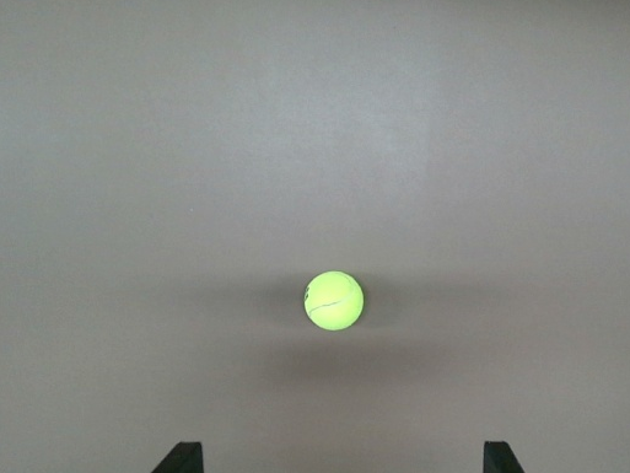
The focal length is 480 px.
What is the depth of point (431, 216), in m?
0.55
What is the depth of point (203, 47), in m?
0.51
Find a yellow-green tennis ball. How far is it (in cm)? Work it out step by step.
Pixel: (334, 294)
Endpoints: (305, 301), (362, 301)
Size in the image = 362 - 305 = 57 px
Physical size ≈ 6.1 cm
Depth = focal length × physical size / size in the image = 480 × 6.1 / 57 = 51.4 cm
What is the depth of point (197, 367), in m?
0.56
